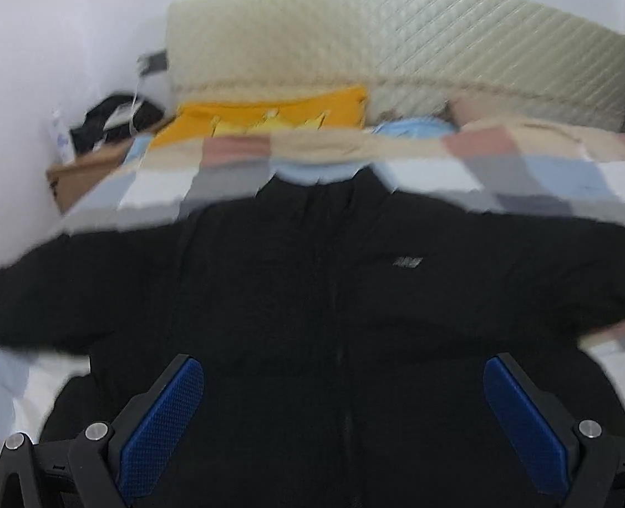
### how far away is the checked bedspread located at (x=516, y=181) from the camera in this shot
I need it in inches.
25.4 inches, roughly.

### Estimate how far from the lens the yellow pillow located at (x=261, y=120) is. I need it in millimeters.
874 millimeters.

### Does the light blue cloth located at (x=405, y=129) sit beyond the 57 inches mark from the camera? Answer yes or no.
No.

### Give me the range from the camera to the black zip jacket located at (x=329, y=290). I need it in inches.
Around 15.5 inches.

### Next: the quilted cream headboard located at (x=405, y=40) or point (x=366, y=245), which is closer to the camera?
Point (x=366, y=245) is closest.

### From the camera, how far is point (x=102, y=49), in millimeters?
1069 millimeters, roughly.

